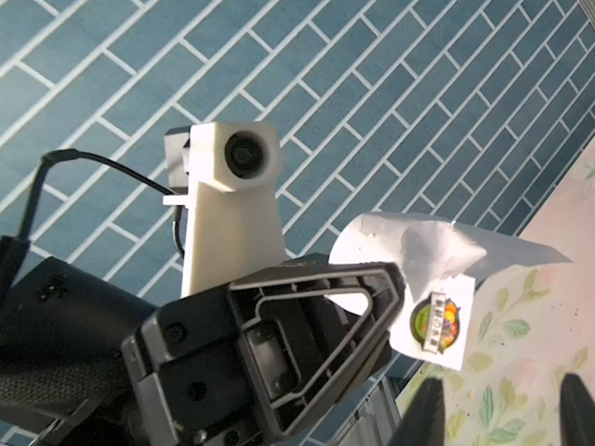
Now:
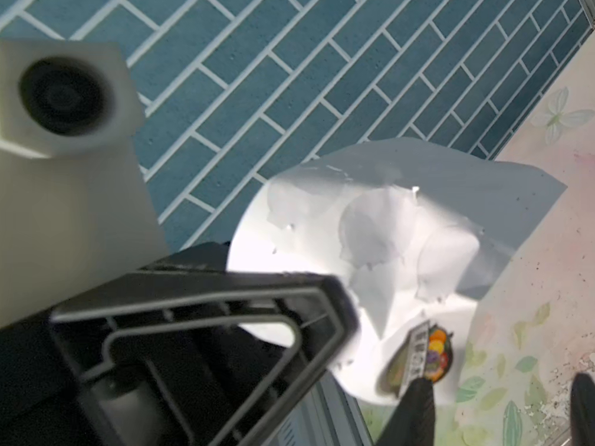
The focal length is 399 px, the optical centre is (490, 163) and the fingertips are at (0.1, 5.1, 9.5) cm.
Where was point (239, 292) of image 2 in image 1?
[336, 273]
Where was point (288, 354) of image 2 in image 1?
[362, 317]
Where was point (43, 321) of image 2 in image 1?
[225, 289]
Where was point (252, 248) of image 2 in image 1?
[346, 246]
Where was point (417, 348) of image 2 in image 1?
[436, 313]
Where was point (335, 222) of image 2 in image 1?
[399, 235]
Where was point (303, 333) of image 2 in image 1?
[373, 300]
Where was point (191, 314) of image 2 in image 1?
[307, 288]
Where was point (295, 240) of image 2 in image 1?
[373, 243]
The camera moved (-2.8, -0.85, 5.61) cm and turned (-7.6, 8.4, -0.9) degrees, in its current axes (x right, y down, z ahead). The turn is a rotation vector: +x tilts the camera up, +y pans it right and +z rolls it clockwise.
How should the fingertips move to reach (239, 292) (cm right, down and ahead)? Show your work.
Match in image 1: (336, 273)
Lens distortion: small
Without the rotation = (336, 273) rotated by (7.6, -8.4, 0.9) degrees = (268, 220)
Parallax in y = 220 − 292 = -72 px
Pixels from centre = 220 − 163 = 57 px
Depth = (focal length × move down − pixels from centre × move ahead) ÷ parallax = (399 × (-0.85) − 57 × 5.61) ÷ (-72) = (-339.15 − 319.77) ÷ (-72) = -658.92 ÷ (-72) = 9.2 cm
Right of the camera ≈ -5.8 cm
Down from the camera ≈ 2.8 cm
From the fingertips = (right, down, depth) − fingertips = (-5.8, 2.8, 9.2) − (0.1, 5.1, 9.5) = (-5.9, -2.3, -0.3) cm
If I closed now, would that point be between the fingertips? no
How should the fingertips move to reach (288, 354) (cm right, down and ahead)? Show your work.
Match in image 1: (362, 317)
Lens distortion: small
Without the rotation = (362, 317) rotated by (7.6, -8.4, 0.9) degrees = (299, 263)
Parallax in y = 263 − 354 = -91 px
Pixels from centre = 263 − 163 = 100 px
Depth = (focal length × move down − pixels from centre × move ahead) ÷ parallax = (399 × (-0.85) − 100 × 5.61) ÷ (-91) = (-339.15 − 561) ÷ (-91) = -900.15 ÷ (-91) = 9.9 cm
Right of the camera ≈ -5.0 cm
Down from the camera ≈ 4.4 cm
From the fingertips = (right, down, depth) − fingertips = (-5.0, 4.4, 9.9) − (0.1, 5.1, 9.5) = (-5.1, -0.7, 0.4) cm
If I closed now, would that point be between the fingertips? no
